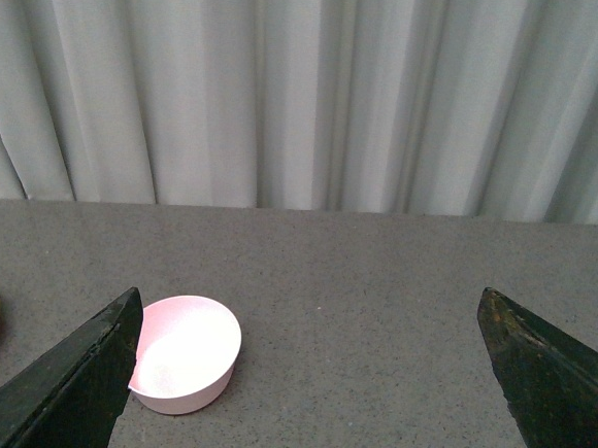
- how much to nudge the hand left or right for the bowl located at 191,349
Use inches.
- 3.7 in left.
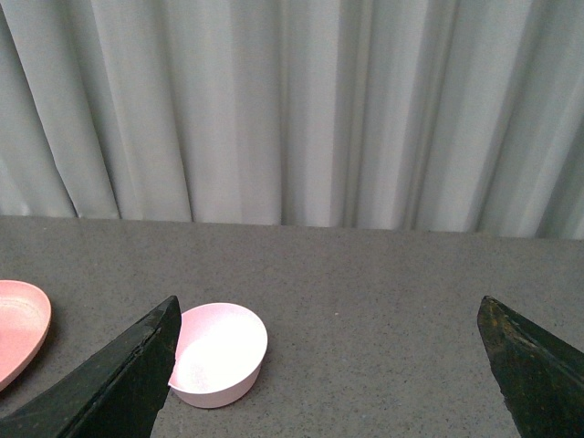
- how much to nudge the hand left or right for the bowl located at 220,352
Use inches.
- 3.8 in left.
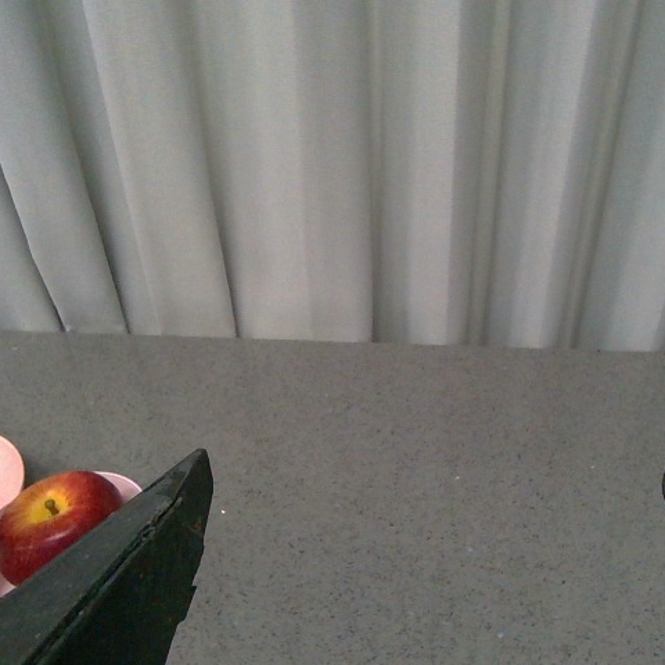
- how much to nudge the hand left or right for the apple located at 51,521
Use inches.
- 8.6 in left.
